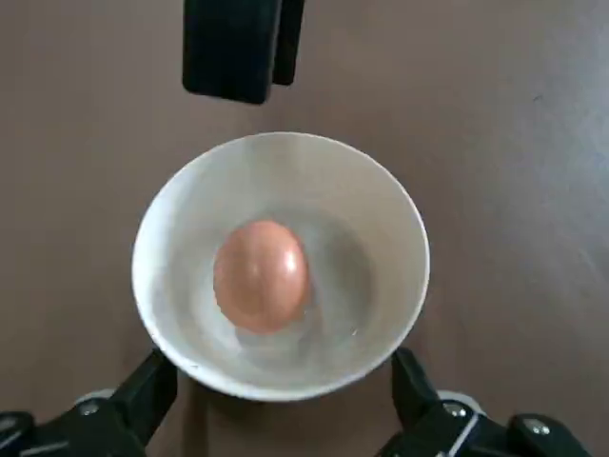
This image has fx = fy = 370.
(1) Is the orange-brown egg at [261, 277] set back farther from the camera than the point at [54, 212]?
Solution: no
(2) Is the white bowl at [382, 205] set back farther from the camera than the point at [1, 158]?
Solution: no
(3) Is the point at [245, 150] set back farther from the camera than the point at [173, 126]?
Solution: no
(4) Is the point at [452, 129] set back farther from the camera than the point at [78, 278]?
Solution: yes
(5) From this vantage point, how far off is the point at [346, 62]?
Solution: 27.0 cm
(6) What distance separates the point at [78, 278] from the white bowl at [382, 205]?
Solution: 15.9 cm
